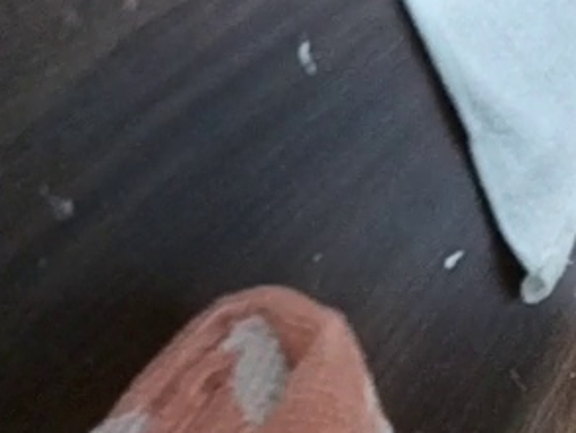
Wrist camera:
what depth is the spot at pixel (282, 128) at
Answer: 125 millimeters
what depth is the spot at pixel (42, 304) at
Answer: 89 millimeters
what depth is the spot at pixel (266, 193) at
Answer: 121 millimeters
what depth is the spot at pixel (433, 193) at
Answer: 162 millimeters
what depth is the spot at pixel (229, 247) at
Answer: 115 millimeters
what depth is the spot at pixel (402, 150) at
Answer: 153 millimeters
